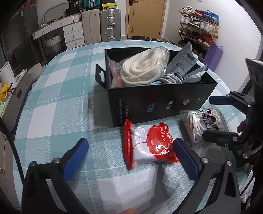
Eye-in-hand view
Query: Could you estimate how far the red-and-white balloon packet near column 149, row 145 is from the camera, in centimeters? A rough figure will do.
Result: about 11 centimeters
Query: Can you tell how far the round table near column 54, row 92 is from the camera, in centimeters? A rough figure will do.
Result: about 18 centimeters
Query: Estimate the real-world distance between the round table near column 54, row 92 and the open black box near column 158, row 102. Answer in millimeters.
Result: about 224 millimeters
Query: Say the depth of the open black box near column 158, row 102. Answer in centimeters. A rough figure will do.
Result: about 12 centimeters
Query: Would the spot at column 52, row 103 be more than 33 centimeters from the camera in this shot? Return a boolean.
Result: false
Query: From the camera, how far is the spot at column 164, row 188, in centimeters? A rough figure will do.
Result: about 10 centimeters
